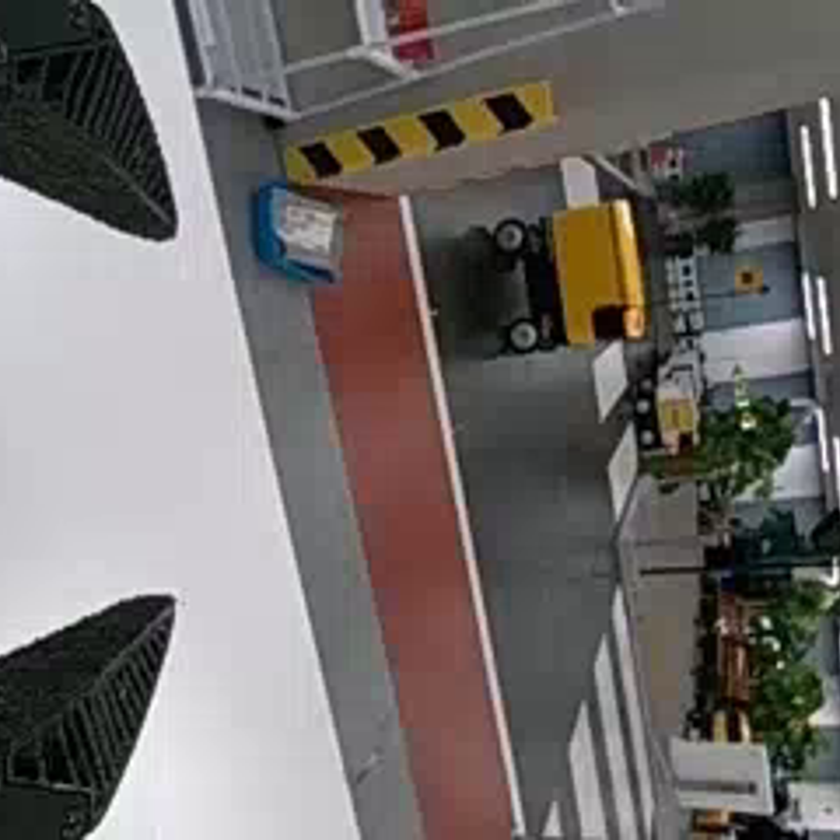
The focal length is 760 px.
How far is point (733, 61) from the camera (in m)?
1.779
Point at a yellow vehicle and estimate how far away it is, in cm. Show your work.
Position in the image: (579, 260)
Edges: (563, 214), (578, 343)
Apparent span = √((578 − 563)² + (343 − 214)²) = 130 px
Physical span ≈ 68.2 cm
Depth = focal length × physical span ÷ apparent span = 760 × 68.2 ÷ 130 = 398.7 cm
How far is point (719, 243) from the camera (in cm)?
1211.9
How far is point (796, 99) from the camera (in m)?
2.364
